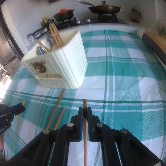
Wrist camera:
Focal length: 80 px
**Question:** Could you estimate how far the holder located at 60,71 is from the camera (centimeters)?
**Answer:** 16.5 cm.

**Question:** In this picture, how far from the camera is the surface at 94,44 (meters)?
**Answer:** 0.355 m.

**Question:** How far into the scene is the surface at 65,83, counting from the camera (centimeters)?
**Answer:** 20.0 cm.

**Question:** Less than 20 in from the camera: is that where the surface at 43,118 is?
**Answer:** Yes.

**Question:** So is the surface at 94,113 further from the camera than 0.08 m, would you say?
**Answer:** Yes.

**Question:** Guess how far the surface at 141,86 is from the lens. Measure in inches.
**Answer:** 6.9 in.

